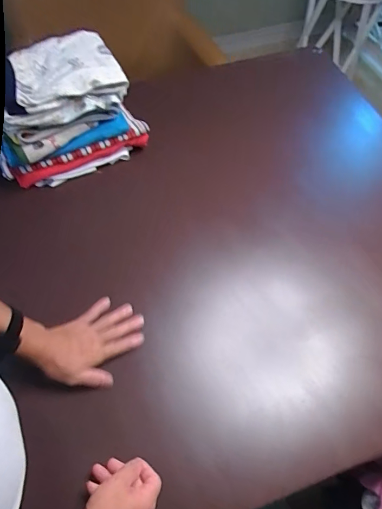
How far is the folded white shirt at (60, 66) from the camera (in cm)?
76.0
